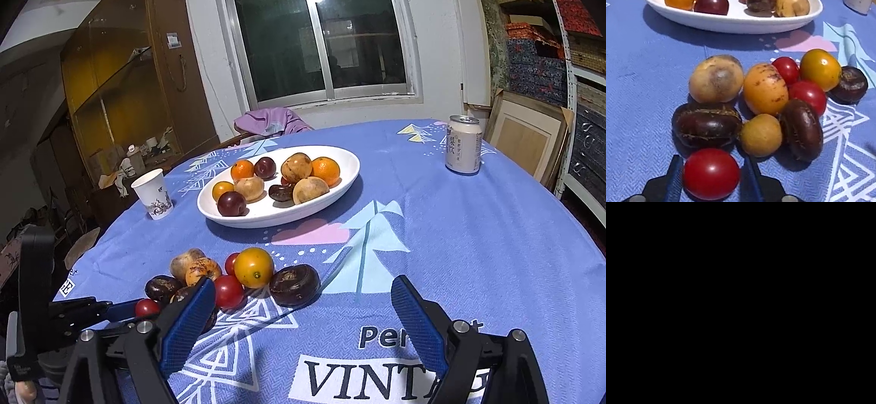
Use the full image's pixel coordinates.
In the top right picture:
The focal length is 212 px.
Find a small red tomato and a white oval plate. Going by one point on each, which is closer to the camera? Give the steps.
Small red tomato: pixel (711, 175), depth ≈ 10.4 cm
White oval plate: pixel (733, 22), depth ≈ 18.6 cm
Compare the depths: 10.4 < 18.6
Answer: small red tomato
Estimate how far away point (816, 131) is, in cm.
11.3
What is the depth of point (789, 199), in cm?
7.8
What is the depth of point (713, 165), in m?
0.10
